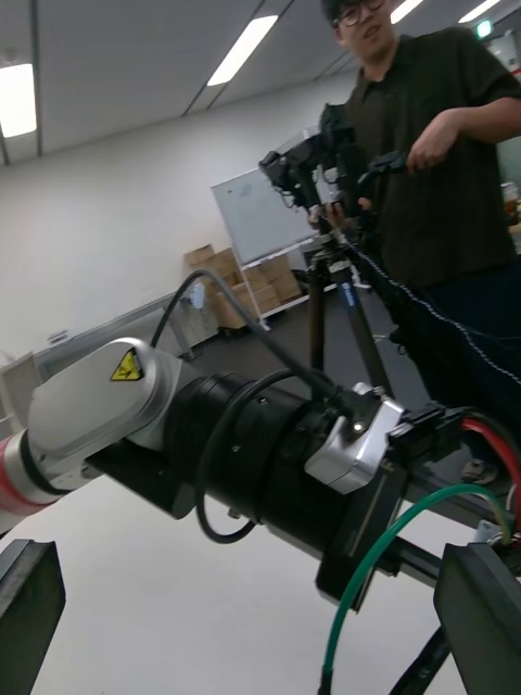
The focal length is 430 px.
Depth-wise, the surface at [250, 242] exceeds the surface at [325, 250] by 3.6 meters.
As far as I can tell, the surface at [439, 22] is 4.1 meters from the camera.
In this photo, of the surface at [295, 490] and the surface at [70, 218], the one closer to the camera is the surface at [295, 490].
As far as I can tell, the surface at [178, 194] is 5.1 meters from the camera.
The 3D distance between the surface at [70, 218] and the surface at [295, 490] comes to 5.1 meters.
